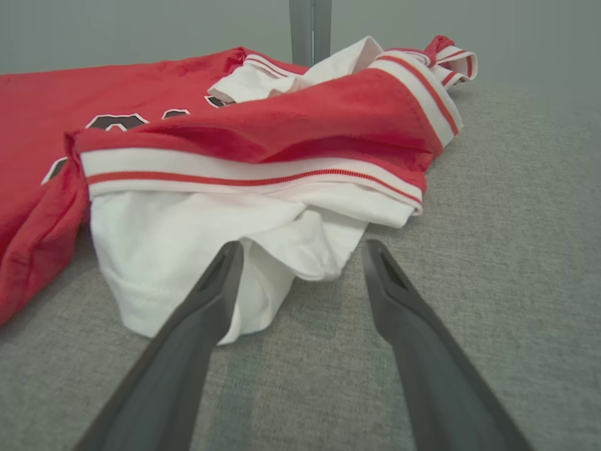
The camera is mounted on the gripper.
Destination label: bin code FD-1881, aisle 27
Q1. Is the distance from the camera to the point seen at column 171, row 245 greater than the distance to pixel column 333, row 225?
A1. No

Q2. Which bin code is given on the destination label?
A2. The bin code is FD-1881.

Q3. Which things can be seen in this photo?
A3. Red and white striped fabric, two dark gripper fingers, a grey textured surface and a grey upright post at the back are in view.

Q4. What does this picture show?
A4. A two-fingered gripper is held over crumpled red and white fabric with striped trim, lying on a grey surface.

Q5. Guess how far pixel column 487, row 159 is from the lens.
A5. 0.188 m

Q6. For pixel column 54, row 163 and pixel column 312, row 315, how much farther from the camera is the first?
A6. 0.066 m

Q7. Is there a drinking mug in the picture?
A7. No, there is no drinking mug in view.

